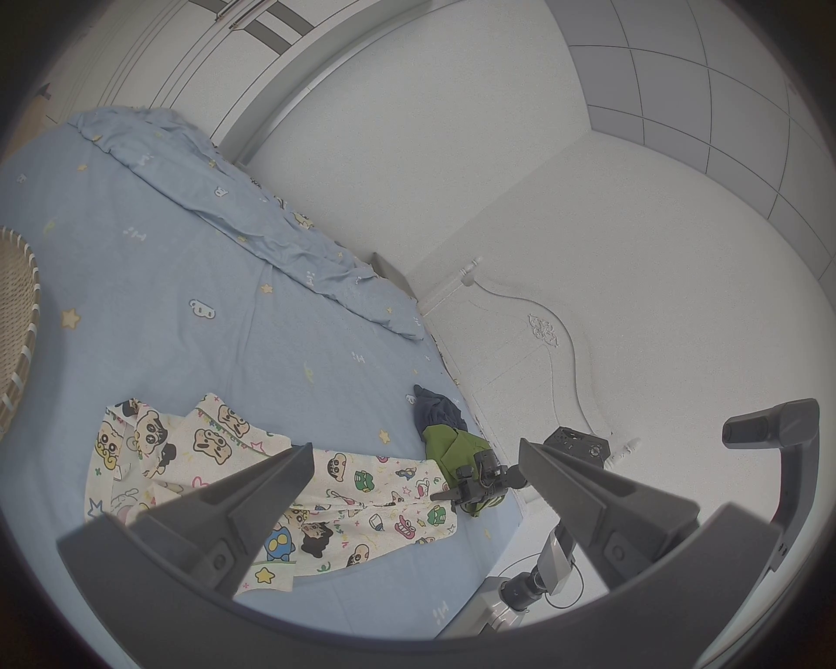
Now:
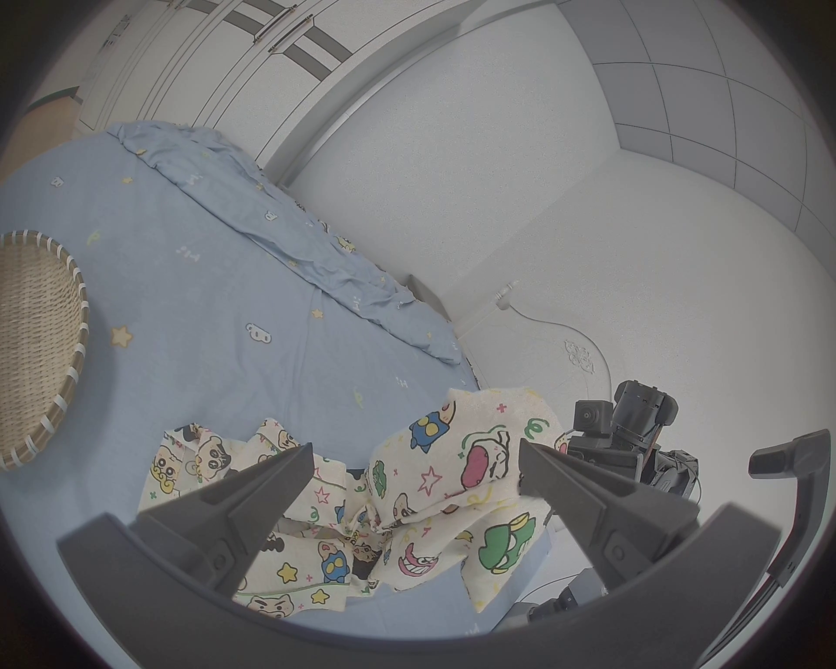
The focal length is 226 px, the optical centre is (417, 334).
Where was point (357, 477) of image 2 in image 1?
hidden
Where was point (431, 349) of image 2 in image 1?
[391, 325]
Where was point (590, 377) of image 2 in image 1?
[554, 350]
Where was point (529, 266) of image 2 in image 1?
[494, 243]
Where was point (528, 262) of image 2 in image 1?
[493, 238]
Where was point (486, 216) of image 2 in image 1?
[451, 193]
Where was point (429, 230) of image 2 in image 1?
[393, 206]
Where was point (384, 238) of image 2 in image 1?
[346, 215]
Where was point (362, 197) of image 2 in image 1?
[322, 173]
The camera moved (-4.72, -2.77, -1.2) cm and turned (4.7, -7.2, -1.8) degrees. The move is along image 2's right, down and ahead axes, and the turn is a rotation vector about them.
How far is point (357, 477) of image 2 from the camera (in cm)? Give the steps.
Same point in image 1: hidden, so can't triangulate
Estimated depth ≈ 33.3 cm
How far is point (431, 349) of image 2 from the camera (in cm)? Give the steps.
Same point in image 1: (391, 325)
Lens distortion: small
With the camera's turn undone = (391, 325) rotated by (-4.7, 7.2, 1.8) degrees = (420, 343)
Parallax in x = 420 - 431 = -11 px
Pixels from centre = 420 - 417 = 3 px
Depth = (focal length · move right - pixels from centre · move ahead) / parallax = (226 · (-4.72) - 3 · (-1.2)) / (-11) = (-1066.72 - (-3.6)) / (-11) = -1063.12 / (-11) = 96.6 cm
